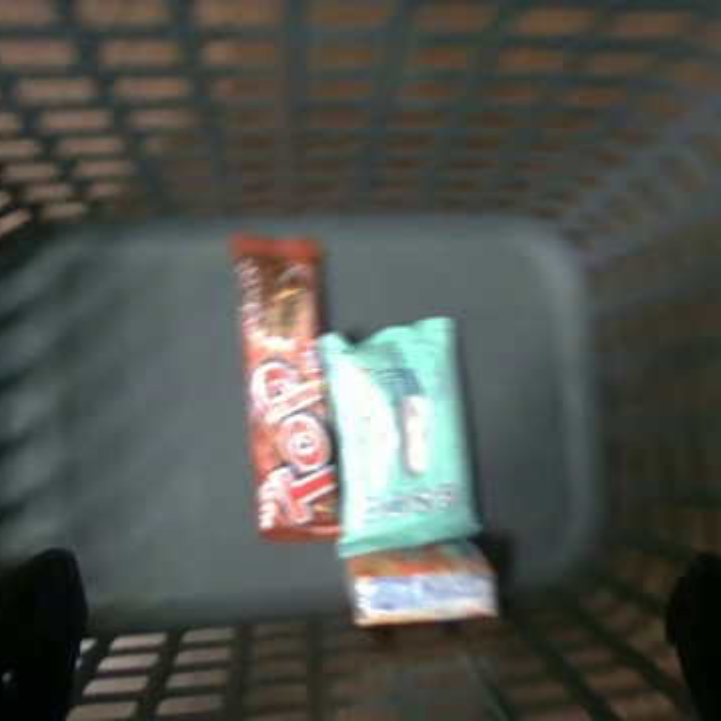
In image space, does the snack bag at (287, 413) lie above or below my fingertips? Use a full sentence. The snack bag at (287, 413) appears above the fingertips in the photo.
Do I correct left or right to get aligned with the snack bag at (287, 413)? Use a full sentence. With respect to the fingers, the snack bag at (287, 413) is located on the left.
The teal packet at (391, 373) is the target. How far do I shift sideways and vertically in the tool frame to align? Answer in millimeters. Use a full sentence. The in-plane displacement from the gripper axis to the teal packet at (391, 373) amounts to 10 mm right and 102 mm down.
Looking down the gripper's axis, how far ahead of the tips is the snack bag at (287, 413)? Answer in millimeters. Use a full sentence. In the gripper's forward direction, the gap from the tips to the snack bag at (287, 413) measures 245 mm.
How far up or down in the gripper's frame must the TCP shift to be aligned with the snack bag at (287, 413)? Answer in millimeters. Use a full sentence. The gripper's vertical error to the snack bag at (287, 413), expressed in its own frame, is 115 mm down.
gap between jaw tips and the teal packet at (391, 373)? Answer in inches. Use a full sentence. Measured at the fingertips, my distance to the teal packet at (391, 373) is 11.3 in.
